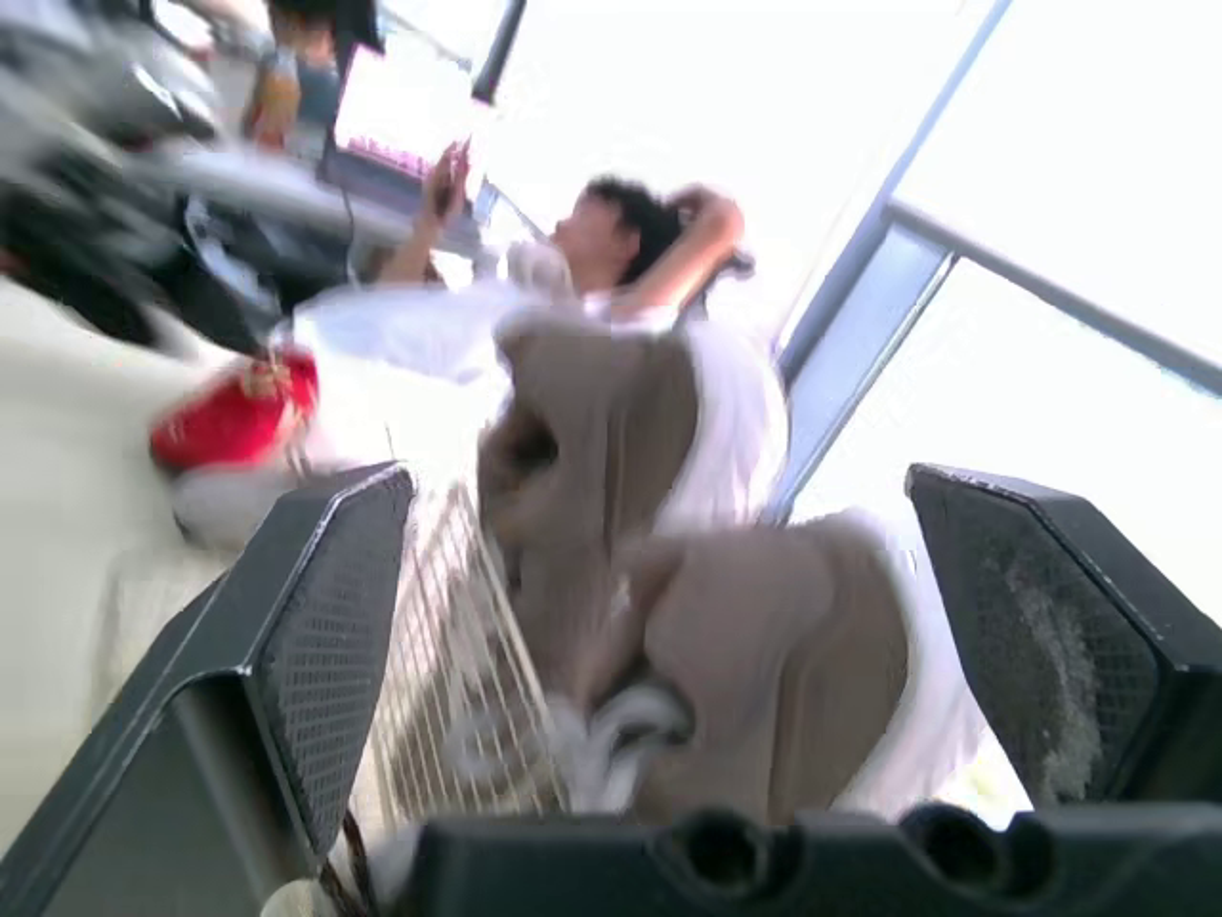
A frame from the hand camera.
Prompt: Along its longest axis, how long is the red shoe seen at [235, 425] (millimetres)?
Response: 134 millimetres or so.

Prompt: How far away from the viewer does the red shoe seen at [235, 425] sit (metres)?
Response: It's 0.560 metres away.

